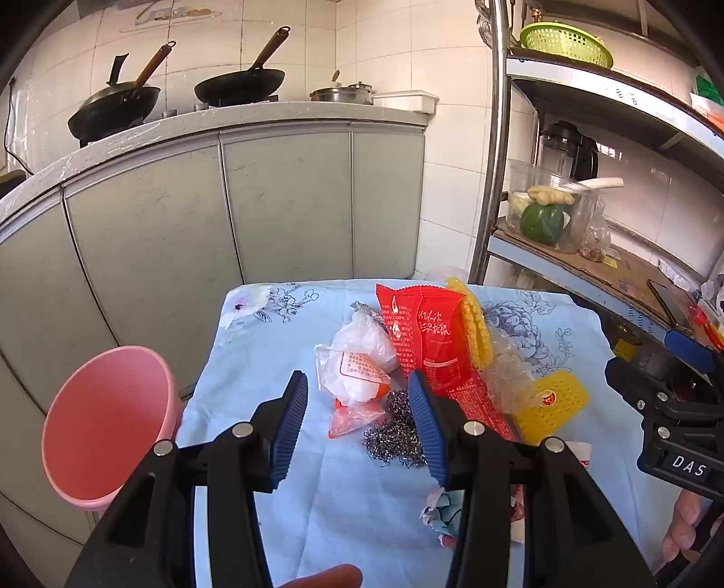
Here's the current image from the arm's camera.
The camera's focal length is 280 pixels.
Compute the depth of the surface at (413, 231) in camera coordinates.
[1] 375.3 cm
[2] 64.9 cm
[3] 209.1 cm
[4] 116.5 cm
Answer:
4
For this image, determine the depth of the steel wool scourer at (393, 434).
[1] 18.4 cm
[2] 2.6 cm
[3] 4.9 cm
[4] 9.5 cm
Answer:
1
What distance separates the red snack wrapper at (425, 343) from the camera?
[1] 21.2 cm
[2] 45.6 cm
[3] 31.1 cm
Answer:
1
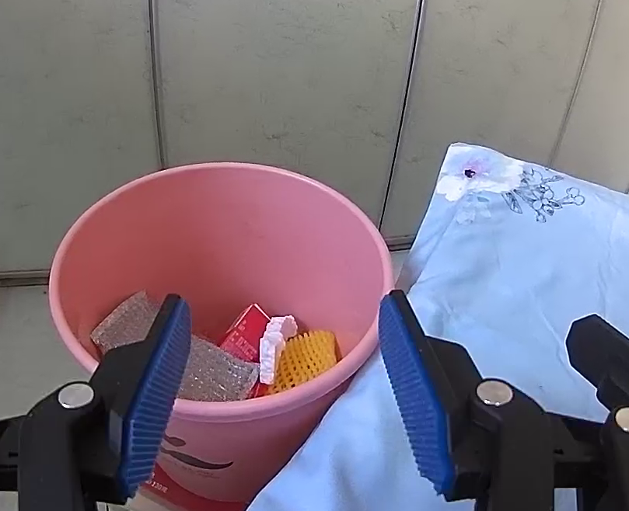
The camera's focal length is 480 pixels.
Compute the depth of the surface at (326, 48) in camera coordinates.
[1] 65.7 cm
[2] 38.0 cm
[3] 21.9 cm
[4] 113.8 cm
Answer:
1
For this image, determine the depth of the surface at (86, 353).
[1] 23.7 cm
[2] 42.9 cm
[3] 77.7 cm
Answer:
1
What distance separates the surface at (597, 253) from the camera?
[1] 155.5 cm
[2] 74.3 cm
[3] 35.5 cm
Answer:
3
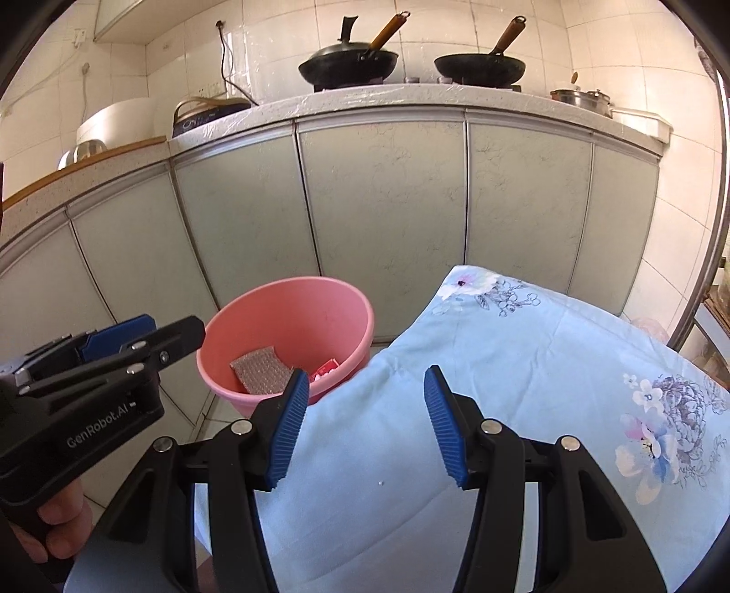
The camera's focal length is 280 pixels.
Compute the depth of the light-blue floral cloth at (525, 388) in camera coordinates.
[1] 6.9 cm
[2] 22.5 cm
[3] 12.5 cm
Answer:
2
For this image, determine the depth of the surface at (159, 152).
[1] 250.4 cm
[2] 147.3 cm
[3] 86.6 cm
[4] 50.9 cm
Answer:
4
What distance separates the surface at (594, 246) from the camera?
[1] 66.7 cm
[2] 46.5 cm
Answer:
1
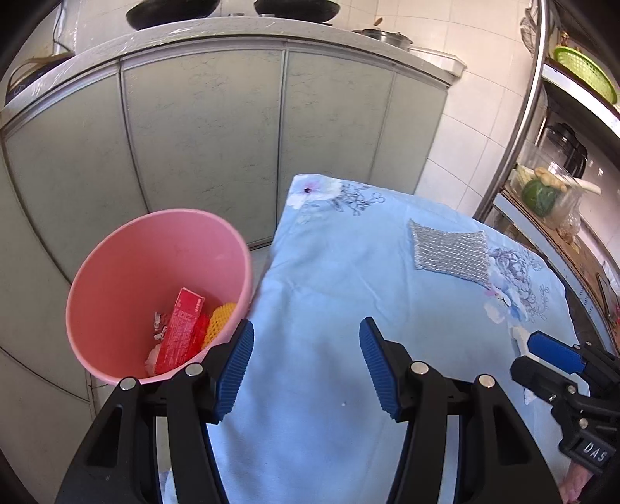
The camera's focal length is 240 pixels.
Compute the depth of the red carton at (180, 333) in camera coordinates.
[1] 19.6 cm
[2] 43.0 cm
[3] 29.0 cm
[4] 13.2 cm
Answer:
3
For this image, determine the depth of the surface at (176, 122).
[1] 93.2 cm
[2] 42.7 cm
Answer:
2
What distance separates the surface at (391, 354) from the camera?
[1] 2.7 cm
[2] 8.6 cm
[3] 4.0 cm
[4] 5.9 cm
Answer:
2
